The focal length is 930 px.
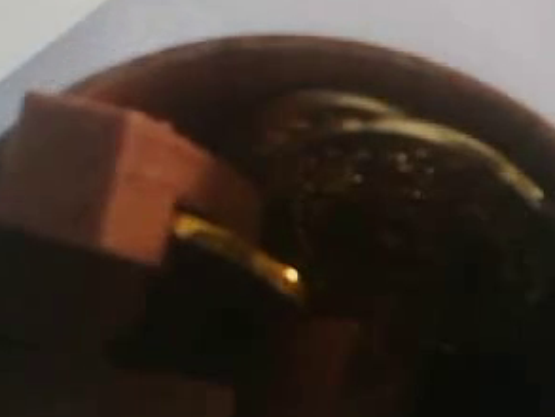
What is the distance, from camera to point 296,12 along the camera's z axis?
0.594m

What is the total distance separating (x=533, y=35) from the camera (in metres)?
0.581

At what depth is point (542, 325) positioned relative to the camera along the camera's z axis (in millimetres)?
116

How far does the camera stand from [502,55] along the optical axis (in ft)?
1.903
